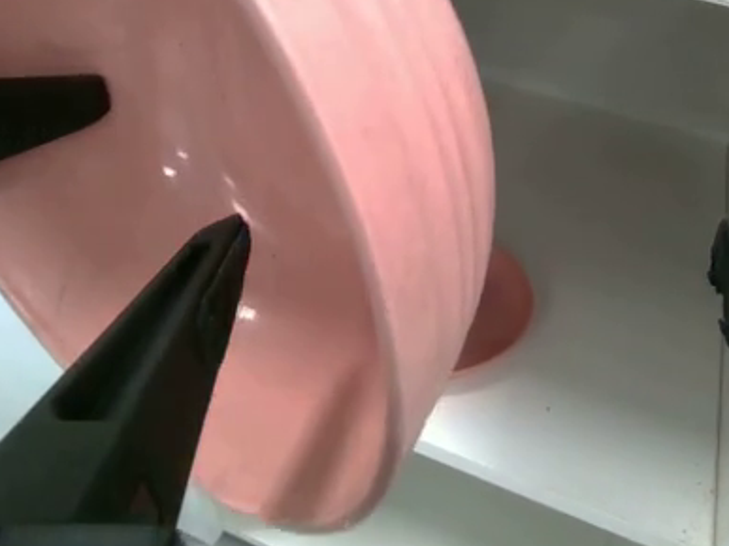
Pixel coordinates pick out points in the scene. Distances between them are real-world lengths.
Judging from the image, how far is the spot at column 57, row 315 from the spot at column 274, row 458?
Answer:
About 7.3 cm
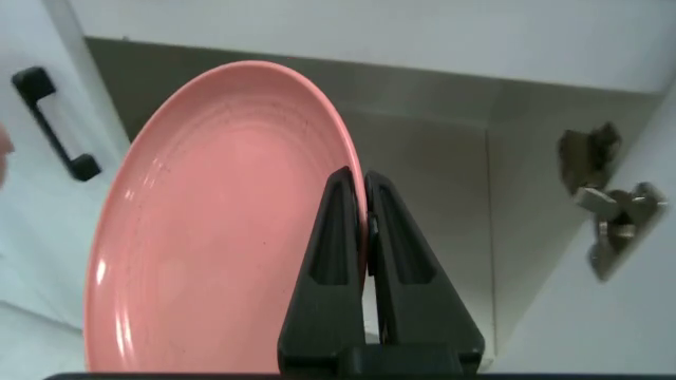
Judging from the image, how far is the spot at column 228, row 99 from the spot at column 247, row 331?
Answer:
About 10.5 cm
